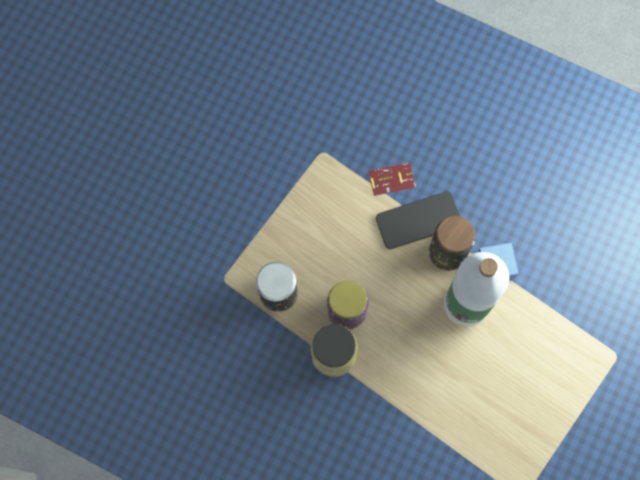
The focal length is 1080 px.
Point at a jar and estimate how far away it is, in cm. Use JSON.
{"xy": [451, 242], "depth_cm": 195.7}
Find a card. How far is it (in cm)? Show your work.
Location: (391, 179)
Edges: (371, 183), (412, 175)
Apparent span = √((412 − 371)² + (183 − 175)²) = 42 px
Real span ≈ 8.4 cm
Distance from the camera = focal length × real span ÷ apparent span = 1080 × 8.4 ÷ 42 = 216.0 cm
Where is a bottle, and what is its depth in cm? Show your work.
Location: (476, 289)
Edges: (454, 279), (497, 300)
Apparent span = √((497 − 454)² + (300 − 279)²) = 48 px
Real span ≈ 8.1 cm
Distance from the camera = focal length × real span ÷ apparent span = 1080 × 8.1 ÷ 48 = 182.2 cm
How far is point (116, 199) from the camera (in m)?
2.135
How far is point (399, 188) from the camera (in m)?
2.132
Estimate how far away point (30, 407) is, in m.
2.030
